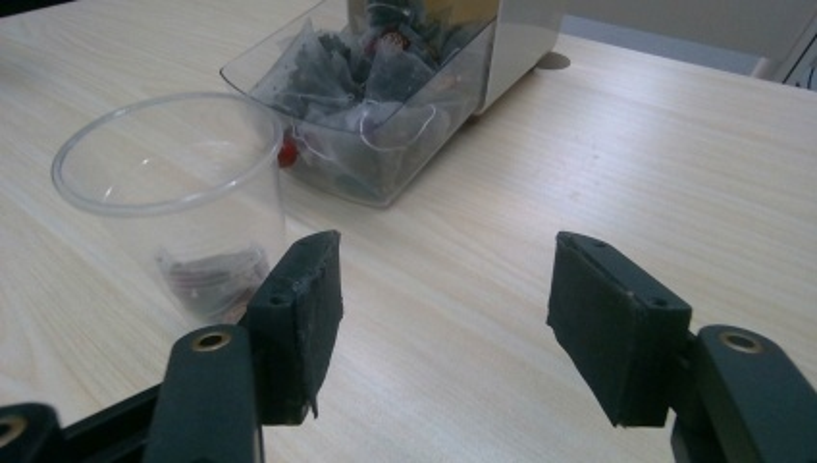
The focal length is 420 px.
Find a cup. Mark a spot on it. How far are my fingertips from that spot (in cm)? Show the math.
Where the fingertips would meet: pixel (440, 255), depth ≈ 11.2 cm
Cup: pixel (166, 168), depth ≈ 16.5 cm
Forward = object depth − fingertip depth = 16.5 − 11.2 = 5.3 cm
Right of the fingertips ≈ -10.4 cm
Down from the fingertips ≈ -3.1 cm
Straight-line distance = √(forward² + right² + down²) = √(5.3² + (-10.4)² + (-3.1)²) = 12.1 cm
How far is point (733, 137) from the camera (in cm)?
32.6
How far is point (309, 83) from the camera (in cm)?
23.9
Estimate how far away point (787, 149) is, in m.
0.317
